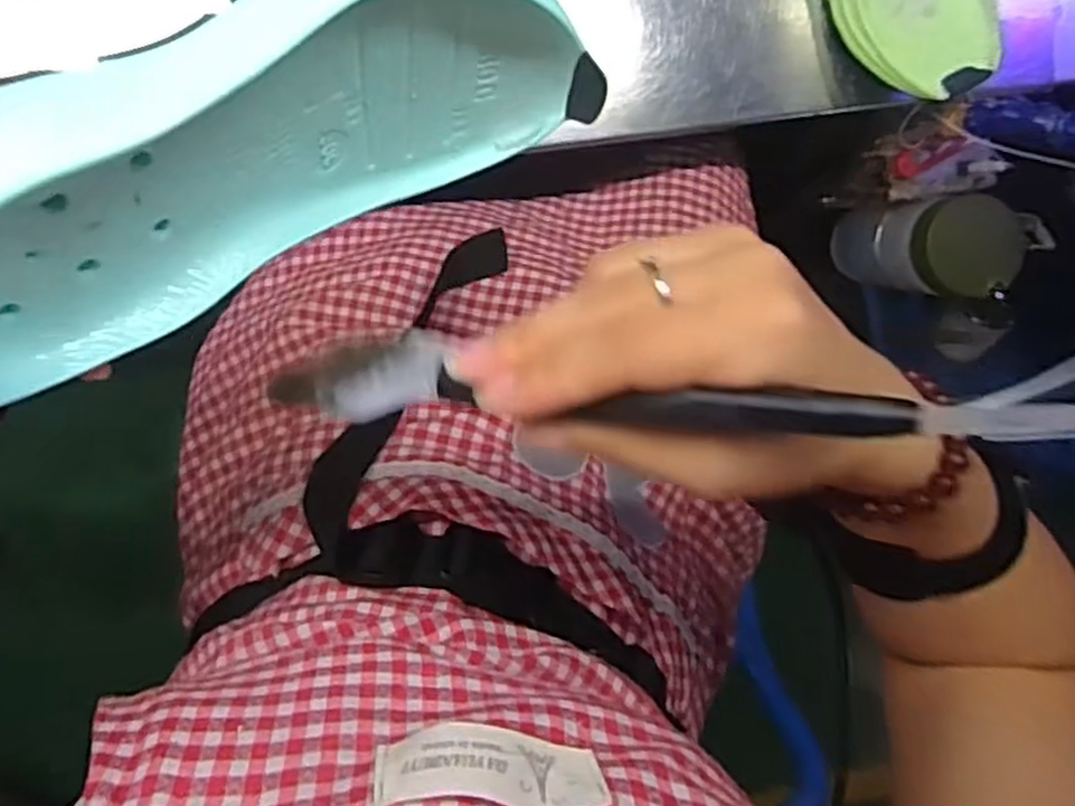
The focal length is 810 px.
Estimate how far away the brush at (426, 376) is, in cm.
22.0
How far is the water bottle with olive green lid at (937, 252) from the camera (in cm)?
64.1
